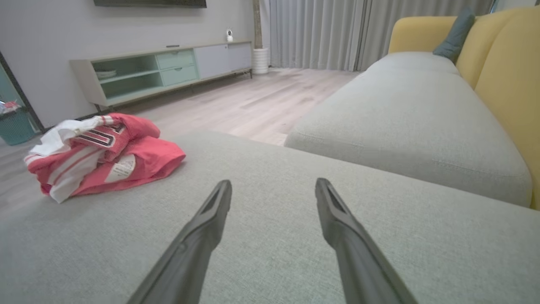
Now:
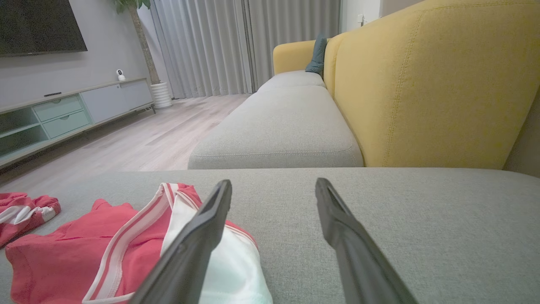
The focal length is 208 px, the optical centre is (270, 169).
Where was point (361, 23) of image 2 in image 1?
[535, 2]
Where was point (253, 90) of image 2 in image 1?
[355, 68]
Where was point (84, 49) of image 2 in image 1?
[204, 5]
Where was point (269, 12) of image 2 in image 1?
out of view
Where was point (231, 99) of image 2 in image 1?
[328, 75]
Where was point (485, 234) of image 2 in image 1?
out of view
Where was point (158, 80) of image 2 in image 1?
[261, 45]
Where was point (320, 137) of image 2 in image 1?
[476, 147]
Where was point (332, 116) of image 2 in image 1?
[487, 120]
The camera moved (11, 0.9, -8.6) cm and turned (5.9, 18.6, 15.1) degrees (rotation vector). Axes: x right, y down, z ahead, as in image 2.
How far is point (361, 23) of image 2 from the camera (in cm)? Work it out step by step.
Match in image 1: (535, 2)
Lens distortion: too large to triangulate
Estimated depth ~ 188.0 cm
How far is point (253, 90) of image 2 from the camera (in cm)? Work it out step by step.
Match in image 1: (355, 68)
Lens distortion: small
Without the rotation = (355, 68) rotated by (-5.9, -18.6, -15.1) degrees = (259, 90)
Shift in x = 259 - 253 = 6 px, too small to triangulate
Estimated depth ~ 368.0 cm
